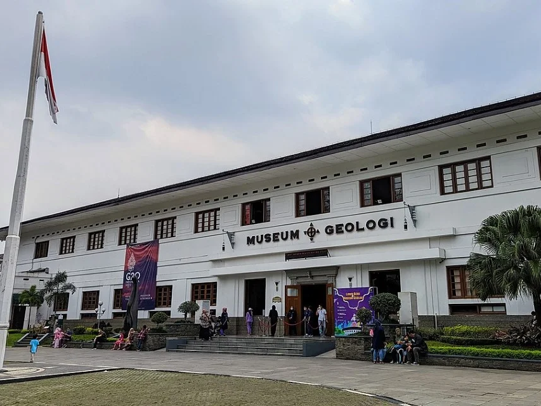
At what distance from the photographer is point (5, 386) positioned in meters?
9.37

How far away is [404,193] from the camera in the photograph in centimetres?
1943

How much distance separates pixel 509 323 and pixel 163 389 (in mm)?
11580

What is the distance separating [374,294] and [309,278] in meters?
3.41

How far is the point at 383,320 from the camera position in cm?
1652

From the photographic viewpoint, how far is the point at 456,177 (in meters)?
18.4

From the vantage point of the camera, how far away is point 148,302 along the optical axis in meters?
27.3

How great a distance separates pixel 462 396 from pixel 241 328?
15509mm

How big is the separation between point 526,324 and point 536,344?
246 centimetres

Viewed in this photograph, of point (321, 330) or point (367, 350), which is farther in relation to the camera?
point (321, 330)

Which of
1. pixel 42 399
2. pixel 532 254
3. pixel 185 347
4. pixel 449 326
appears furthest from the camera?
pixel 185 347

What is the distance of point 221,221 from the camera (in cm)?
2537

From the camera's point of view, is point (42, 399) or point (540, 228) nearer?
point (42, 399)

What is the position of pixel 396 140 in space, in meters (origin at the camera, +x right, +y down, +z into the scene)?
(4.55, -2.27, 18.57)

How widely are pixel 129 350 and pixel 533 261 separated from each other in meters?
15.5

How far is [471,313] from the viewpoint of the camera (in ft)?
55.5

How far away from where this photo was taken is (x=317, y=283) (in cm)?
2118

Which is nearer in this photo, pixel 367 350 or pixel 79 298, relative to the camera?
pixel 367 350

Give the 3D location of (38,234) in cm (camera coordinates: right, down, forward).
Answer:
(-1667, 226, 3648)

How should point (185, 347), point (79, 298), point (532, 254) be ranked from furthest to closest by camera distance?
point (79, 298) → point (185, 347) → point (532, 254)

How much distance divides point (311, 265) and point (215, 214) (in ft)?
23.1

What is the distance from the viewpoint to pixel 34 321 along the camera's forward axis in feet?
108

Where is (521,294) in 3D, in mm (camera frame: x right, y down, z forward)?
(7304, 2667, 14931)
